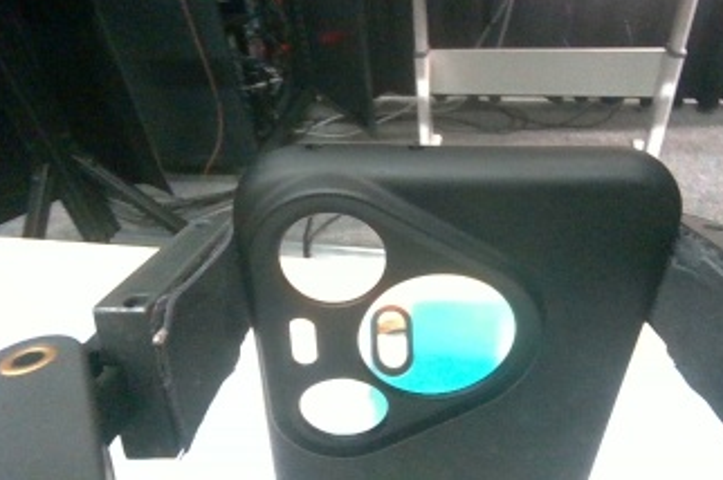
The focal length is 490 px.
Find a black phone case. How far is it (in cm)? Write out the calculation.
Position in the image: (544, 220)
Opposite edges: (252, 312), (647, 312)
Apparent size = 647 - 252 = 395 px
Real size ≈ 7.2 cm
Depth = focal length * real size / apparent size = 490 * 7.2 / 395 = 8.9 cm
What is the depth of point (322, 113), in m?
2.138
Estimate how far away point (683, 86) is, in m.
1.944
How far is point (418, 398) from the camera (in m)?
0.093
